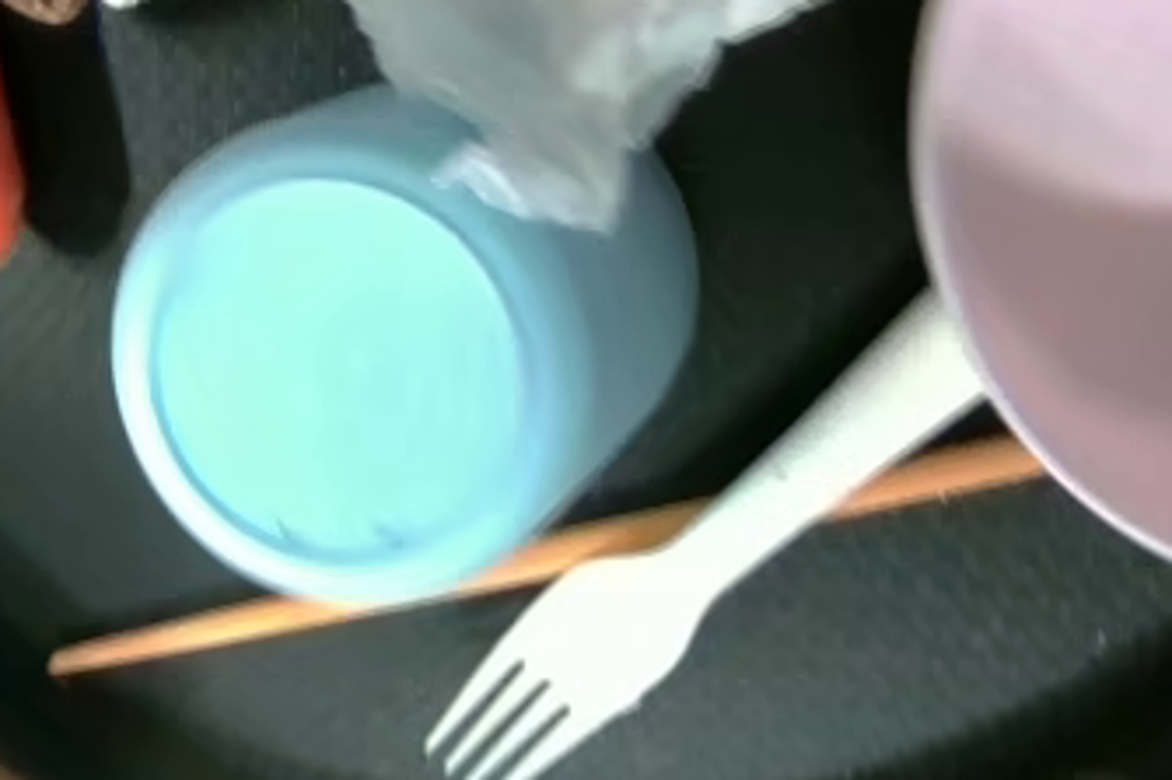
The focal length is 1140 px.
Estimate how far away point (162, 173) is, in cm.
21.5
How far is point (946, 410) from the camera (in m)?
0.190
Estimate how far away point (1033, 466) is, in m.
0.193
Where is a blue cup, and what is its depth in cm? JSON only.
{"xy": [393, 348], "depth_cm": 12.9}
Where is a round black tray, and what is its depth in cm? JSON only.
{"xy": [960, 652], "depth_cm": 20.6}
